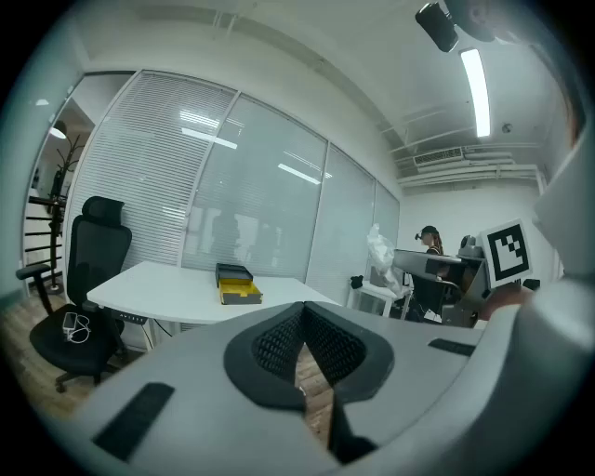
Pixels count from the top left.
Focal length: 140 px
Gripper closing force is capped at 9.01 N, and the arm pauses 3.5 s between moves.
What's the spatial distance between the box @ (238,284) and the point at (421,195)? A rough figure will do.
3.5 m
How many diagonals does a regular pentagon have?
A regular pentagon has five diagonals.
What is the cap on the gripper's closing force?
9.01 N
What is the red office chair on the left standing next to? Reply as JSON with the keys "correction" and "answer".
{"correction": "The office chair on the left is black, not red.", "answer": "a white table"}
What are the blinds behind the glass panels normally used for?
Blocking light and giving privacy
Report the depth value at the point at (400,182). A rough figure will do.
2.5 m
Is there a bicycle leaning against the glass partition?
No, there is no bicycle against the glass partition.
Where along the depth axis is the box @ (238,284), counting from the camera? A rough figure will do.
0.8 m
